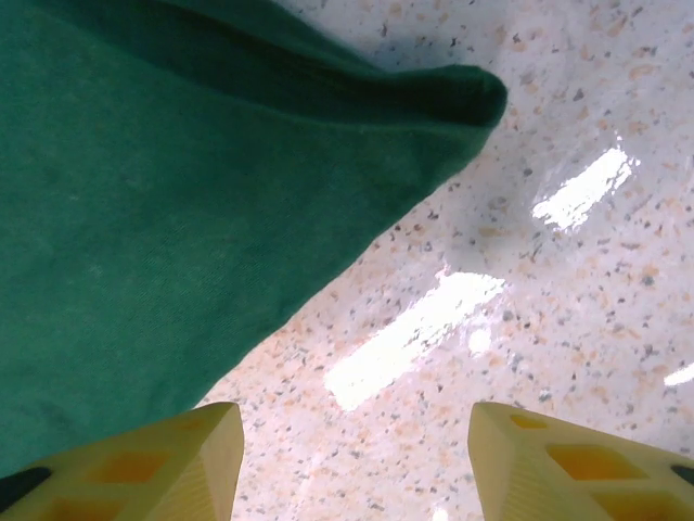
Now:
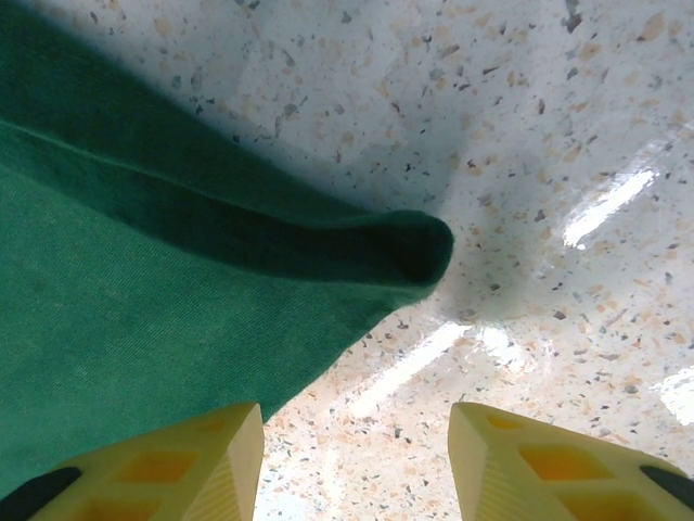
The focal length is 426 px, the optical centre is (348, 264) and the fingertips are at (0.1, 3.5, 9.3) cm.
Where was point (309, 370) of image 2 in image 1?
[335, 261]
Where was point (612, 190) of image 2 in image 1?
[651, 66]
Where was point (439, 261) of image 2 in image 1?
[493, 114]
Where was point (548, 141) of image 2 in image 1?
[594, 13]
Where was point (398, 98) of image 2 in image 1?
out of view
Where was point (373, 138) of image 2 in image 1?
[421, 10]
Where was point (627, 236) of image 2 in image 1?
[661, 116]
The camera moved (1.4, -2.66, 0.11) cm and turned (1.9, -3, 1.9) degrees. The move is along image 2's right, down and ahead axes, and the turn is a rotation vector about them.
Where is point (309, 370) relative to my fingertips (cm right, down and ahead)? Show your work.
Same point in image 1: (335, 261)
Lens distortion: small
With the camera's turn undone = (335, 261) rotated by (-1.9, 3, -1.9) degrees = (357, 275)
Shift in y = 275 - 370 = -95 px
Pixels from centre = 275 - 264 = 11 px
Depth = (focal length * move down - pixels from centre * move ahead) / shift = (426 * (-2.66) - 11 * 0.11) / (-95) = (-1133.16 - 1.21) / (-95) = -1134.37 / (-95) = 11.9 cm
Right of the camera = (x - centre x) * depth / focal length = (309 - 348) * 11.9 / 426 = -1.1 cm
Down from the camera = (y - centre y) * depth / focal length = (370 - 264) * 11.9 / 426 = 3.0 cm
From the fingertips = (right, down, depth) - fingertips = (-1.1, 3.0, 11.9) - (0.1, 3.5, 9.3) = (-1.2, -0.5, 2.6) cm
Would the fingertips close on that exact spot? no
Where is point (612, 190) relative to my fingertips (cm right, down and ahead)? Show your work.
Same point in image 1: (651, 66)
Lens distortion: small
With the camera's turn undone = (651, 66) rotated by (-1.9, 3, -1.9) degrees = (674, 65)
Shift in y = 65 - 190 = -125 px
Pixels from centre = 65 - 264 = -199 px
Depth = (focal length * move down - pixels from centre * move ahead) / shift = (426 * (-2.66) - (-199) * 0.11) / (-125) = (-1133.16 - (-21.89)) / (-125) = -1111.27 / (-125) = 8.9 cm
Right of the camera = (x - centre x) * depth / focal length = (612 - 348) * 8.9 / 426 = 5.5 cm
Down from the camera = (y - centre y) * depth / focal length = (190 - 264) * 8.9 / 426 = -1.5 cm
From the fingertips = (right, down, depth) - fingertips = (5.5, -1.5, 8.9) - (0.1, 3.5, 9.3) = (5.4, -5.0, -0.4) cm
Would the fingertips close on that exact spot? no
